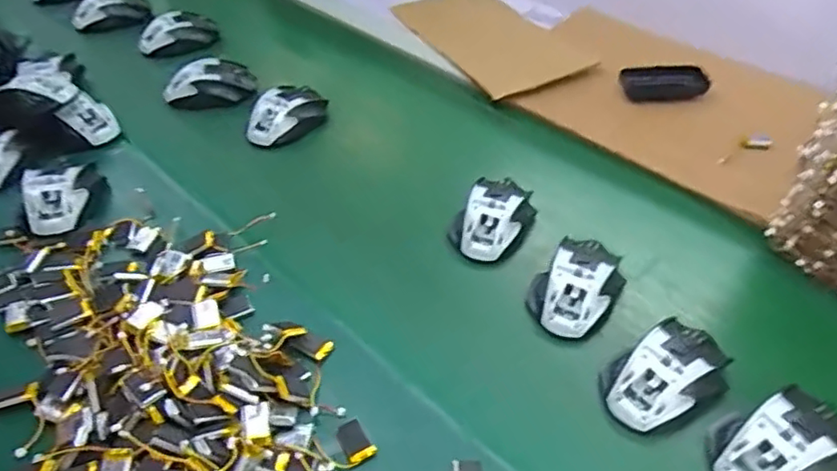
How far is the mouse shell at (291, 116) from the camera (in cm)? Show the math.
Opposite edges: (245, 128), (328, 100)
Actual span ≈ 11.2 cm
Span in the image = sqrt((328 - 245)^2 + (128 - 100)^2) = 88 px
Focal length ≈ 620 px
Depth = focal length * actual span / span in the image = 620 * 11.2 / 88 = 78.9 cm
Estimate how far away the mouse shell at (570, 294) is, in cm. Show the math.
Opposite edges: (605, 247), (544, 330)
Actual span ≈ 9.7 cm
Span in the image = sqrt((605 - 544)^2 + (330 - 247)^2) = 103 px
Depth = focal length * actual span / span in the image = 620 * 9.7 / 103 = 58.4 cm
